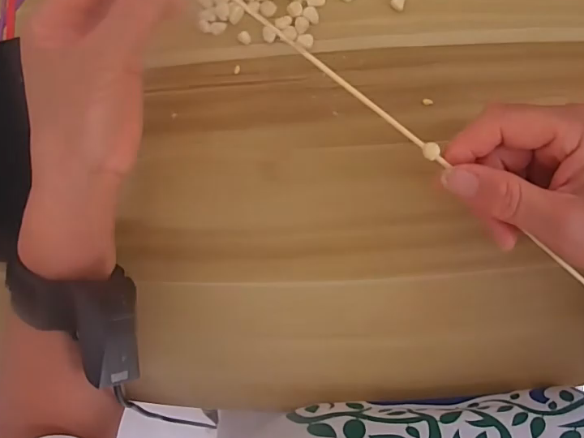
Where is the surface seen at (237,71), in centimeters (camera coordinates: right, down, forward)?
(-3.4, -9.1, 30.0)

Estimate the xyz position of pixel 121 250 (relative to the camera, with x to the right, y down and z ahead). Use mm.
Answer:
(-115, 24, 324)

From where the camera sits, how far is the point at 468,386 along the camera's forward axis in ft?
0.976

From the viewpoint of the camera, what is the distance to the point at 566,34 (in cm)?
26.9

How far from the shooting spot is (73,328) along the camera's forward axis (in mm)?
249

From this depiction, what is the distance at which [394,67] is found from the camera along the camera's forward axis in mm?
286

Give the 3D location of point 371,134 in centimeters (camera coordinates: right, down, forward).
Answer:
(4.8, -5.1, 29.4)

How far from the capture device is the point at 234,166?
30.5cm

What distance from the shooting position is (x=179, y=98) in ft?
1.007

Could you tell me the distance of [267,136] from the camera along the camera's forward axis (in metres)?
0.302

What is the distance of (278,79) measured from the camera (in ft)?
0.977

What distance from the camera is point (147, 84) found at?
309mm
